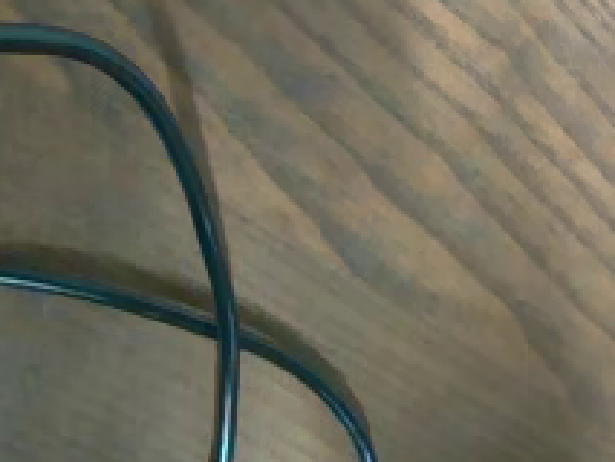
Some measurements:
point (186,154) range from camera: 0.202 m
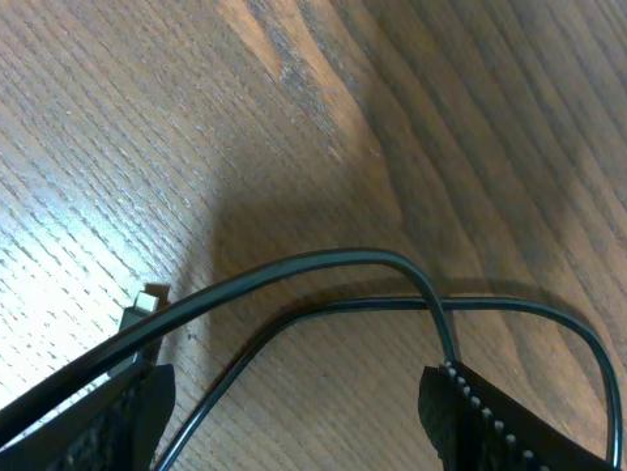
point (602,179) range from camera: 0.155 m
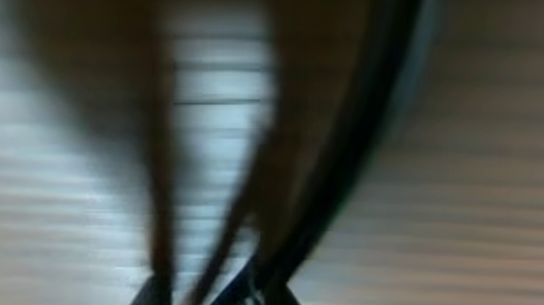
point (268,56) range from camera: 0.067 m
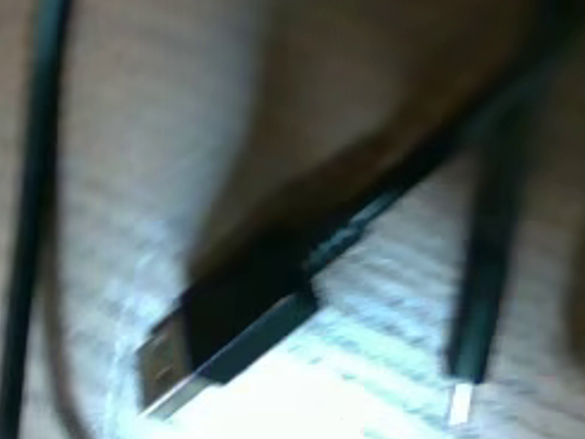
point (391,401) range from camera: 0.119 m
